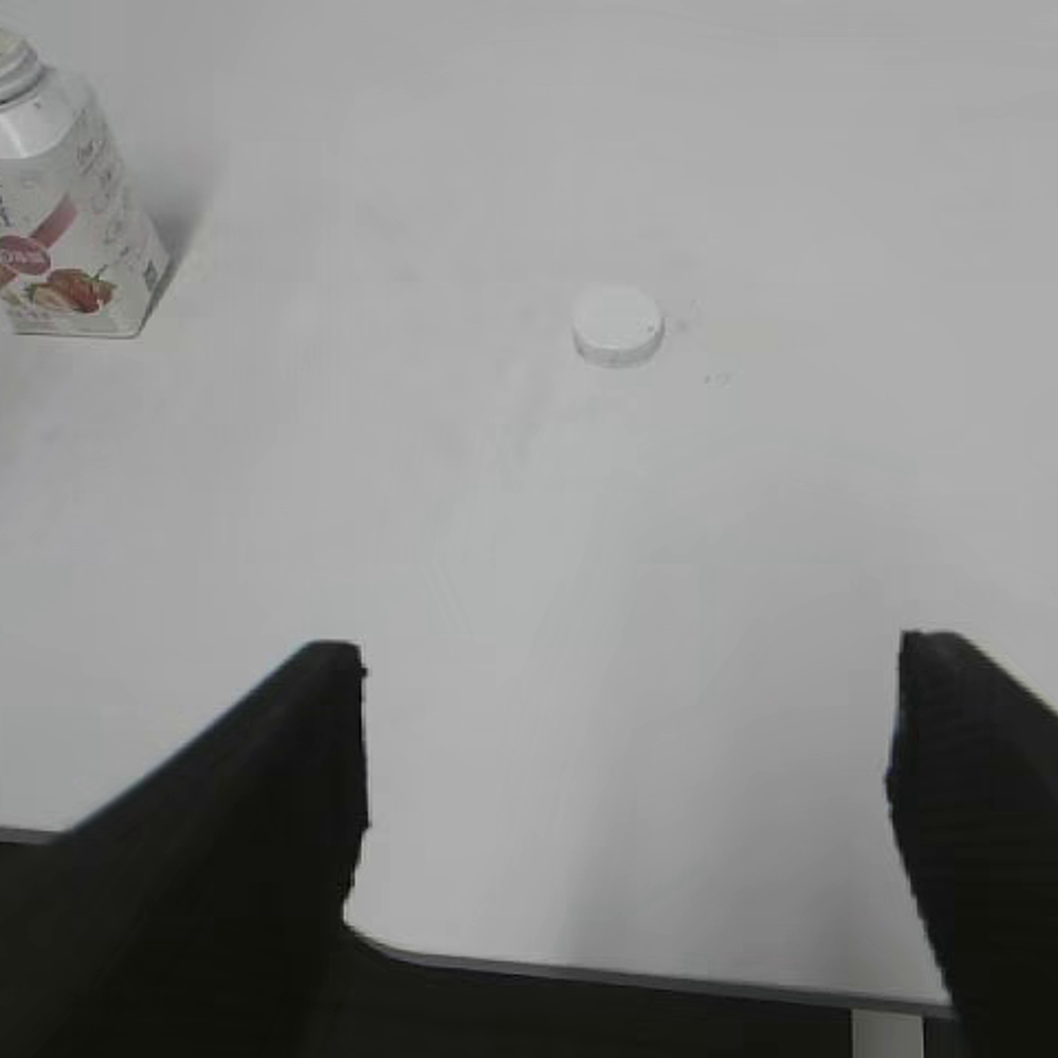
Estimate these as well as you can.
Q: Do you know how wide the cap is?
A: Roughly 3.9cm.
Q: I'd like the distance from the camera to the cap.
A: Roughly 45.5cm.
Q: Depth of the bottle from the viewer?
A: Roughly 40.5cm.
